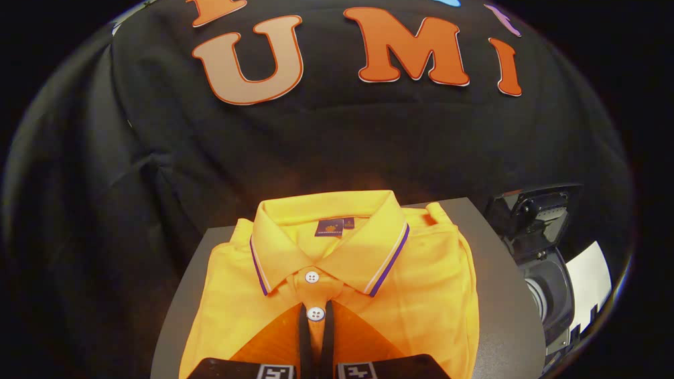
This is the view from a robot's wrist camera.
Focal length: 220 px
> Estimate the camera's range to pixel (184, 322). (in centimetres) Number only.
13.5
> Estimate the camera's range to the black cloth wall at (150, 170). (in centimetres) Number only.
48.0
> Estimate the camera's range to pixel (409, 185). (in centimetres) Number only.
74.9
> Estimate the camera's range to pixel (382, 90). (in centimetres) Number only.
55.1
